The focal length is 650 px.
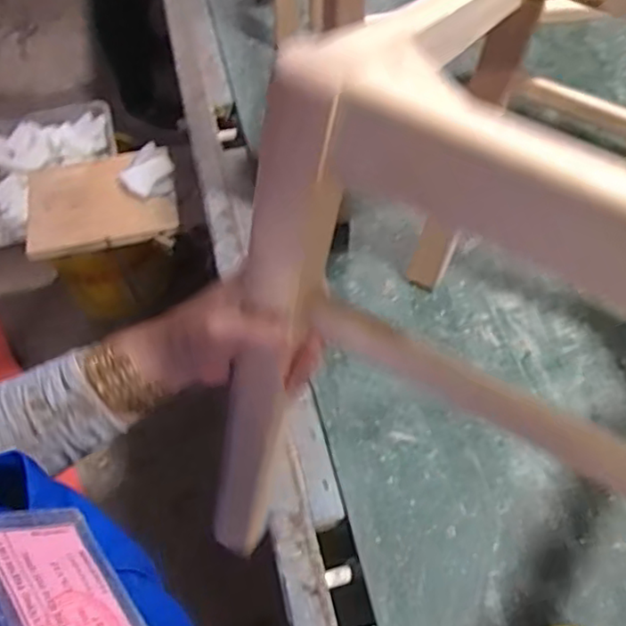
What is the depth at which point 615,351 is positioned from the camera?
2.627ft

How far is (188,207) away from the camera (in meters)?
1.146

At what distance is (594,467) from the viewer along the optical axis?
1.100ft

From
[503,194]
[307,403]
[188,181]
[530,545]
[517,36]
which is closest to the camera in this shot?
[503,194]

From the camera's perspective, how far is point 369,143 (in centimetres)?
28.9

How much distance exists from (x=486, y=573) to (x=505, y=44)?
53.3 cm

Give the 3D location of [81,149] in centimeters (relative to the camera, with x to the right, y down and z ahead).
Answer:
(-56.0, -39.7, 157.9)

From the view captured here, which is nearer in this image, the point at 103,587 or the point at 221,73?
the point at 103,587

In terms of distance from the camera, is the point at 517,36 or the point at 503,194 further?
the point at 517,36

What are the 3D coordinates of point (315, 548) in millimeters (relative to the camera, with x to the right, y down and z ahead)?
(3, 250, 707)

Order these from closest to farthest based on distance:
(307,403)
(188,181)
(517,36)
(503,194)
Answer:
(503,194)
(517,36)
(307,403)
(188,181)

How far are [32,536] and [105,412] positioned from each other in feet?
0.471

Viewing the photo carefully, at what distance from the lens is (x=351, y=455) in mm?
754

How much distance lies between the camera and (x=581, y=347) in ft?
2.653

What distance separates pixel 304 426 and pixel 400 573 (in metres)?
0.194

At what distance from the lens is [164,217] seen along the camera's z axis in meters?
1.143

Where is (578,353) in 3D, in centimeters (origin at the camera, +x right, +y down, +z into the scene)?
(33.2, 5.1, 80.5)

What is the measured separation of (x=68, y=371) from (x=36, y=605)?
189mm

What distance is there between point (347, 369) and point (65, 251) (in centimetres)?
58.7

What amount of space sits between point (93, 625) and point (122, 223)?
932mm

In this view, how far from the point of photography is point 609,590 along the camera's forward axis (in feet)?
2.163

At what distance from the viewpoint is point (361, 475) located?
740 millimetres

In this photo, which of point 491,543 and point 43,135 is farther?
point 43,135
